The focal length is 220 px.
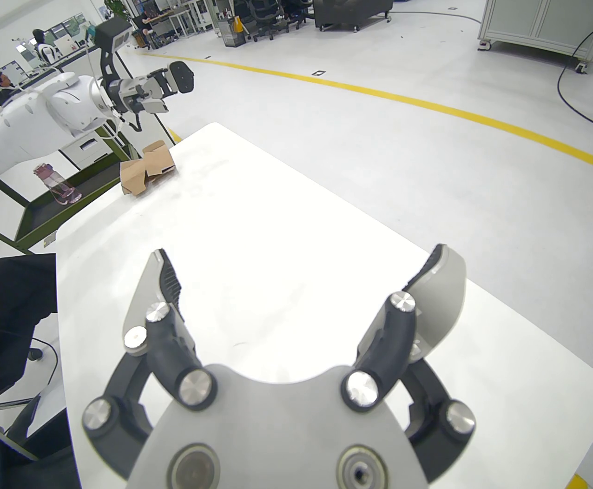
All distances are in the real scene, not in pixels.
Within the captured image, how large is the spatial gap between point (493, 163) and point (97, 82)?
1717mm

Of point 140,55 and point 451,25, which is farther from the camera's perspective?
point 140,55

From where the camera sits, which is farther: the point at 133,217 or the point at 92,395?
the point at 133,217

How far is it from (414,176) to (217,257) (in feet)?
4.043

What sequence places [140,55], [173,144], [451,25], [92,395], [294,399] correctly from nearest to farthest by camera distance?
1. [294,399]
2. [92,395]
3. [173,144]
4. [451,25]
5. [140,55]

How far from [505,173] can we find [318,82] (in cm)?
181.4

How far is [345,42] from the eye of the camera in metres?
2.583

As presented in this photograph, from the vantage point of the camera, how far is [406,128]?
1.477 m

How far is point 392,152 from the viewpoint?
1.376 metres

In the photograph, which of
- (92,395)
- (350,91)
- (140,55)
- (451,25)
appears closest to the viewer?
(92,395)

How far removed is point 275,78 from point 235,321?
2772 mm

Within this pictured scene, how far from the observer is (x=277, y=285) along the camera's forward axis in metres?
0.364

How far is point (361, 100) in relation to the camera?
5.795 ft

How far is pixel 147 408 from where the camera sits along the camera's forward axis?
0.999 feet

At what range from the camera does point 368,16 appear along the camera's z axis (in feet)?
8.745

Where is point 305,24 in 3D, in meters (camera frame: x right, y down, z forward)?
(0.145, -3.653, 3.303)

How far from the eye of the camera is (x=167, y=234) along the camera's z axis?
47.3 cm

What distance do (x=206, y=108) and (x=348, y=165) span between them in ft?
5.930

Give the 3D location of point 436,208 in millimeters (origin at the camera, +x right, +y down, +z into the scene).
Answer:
(706, -186, 1106)

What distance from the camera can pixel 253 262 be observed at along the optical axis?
395 millimetres

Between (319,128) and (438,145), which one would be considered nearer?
(438,145)

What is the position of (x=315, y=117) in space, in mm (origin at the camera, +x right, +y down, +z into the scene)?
(150, -1037, 1739)

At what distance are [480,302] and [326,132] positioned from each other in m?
1.609
